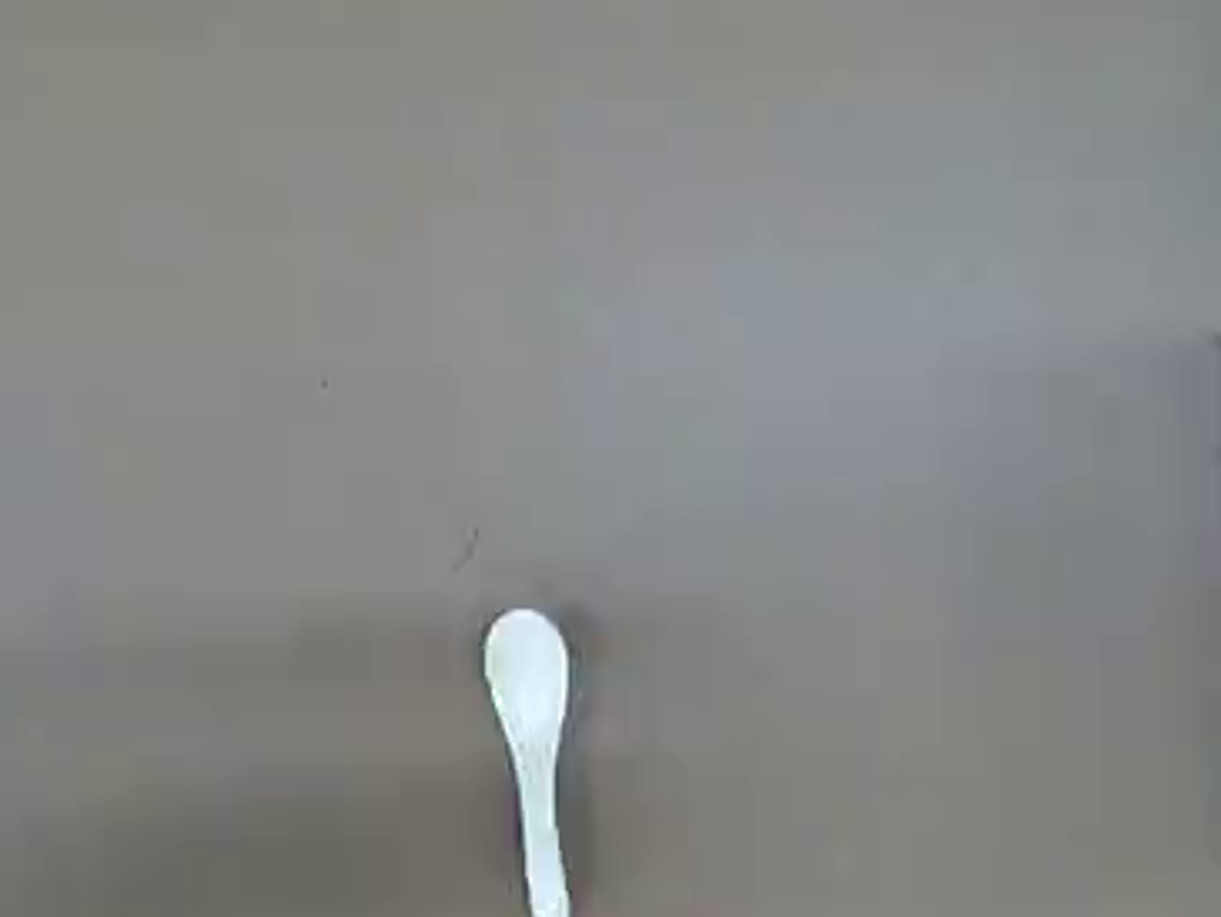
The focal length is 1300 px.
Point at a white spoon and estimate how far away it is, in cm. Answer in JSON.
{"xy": [526, 654], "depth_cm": 57.2}
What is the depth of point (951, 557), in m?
0.581
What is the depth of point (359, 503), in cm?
58.7
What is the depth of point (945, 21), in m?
0.569
